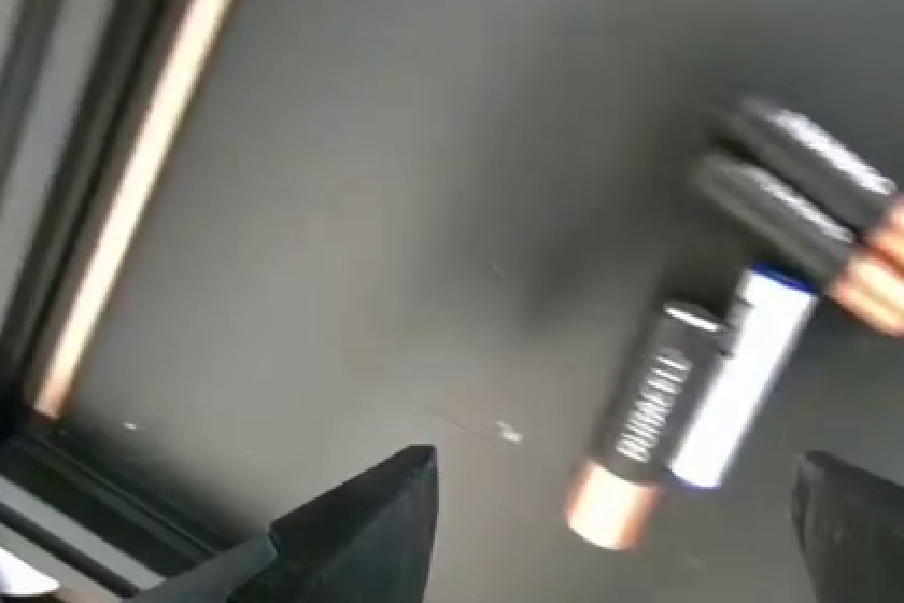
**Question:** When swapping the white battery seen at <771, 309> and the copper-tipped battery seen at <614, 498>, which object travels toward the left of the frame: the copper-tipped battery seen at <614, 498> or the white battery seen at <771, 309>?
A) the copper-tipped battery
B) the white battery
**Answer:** B)

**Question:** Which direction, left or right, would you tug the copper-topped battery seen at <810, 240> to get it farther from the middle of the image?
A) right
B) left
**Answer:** A)

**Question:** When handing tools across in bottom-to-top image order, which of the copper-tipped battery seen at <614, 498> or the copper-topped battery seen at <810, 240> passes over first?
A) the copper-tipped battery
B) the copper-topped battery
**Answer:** A)

